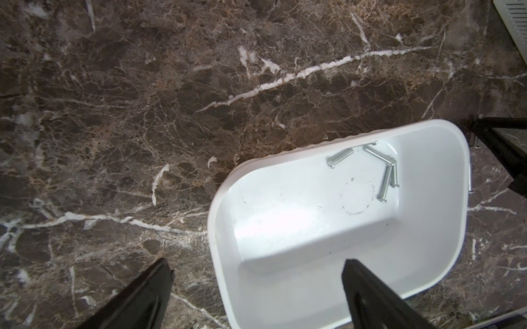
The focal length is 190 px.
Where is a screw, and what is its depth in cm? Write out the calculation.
Pixel: (381, 198)
Edges: (381, 201), (389, 165)
Size in pixels = √((389 − 381)² + (201 − 165)²) = 37 px
Actual size ≈ 4.4 cm
Depth = focal length × actual size / size in pixels = 190 × 4.4 / 37 = 22.6 cm
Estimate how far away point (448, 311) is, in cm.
31.1
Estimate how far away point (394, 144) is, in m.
0.228
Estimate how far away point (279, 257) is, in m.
0.223
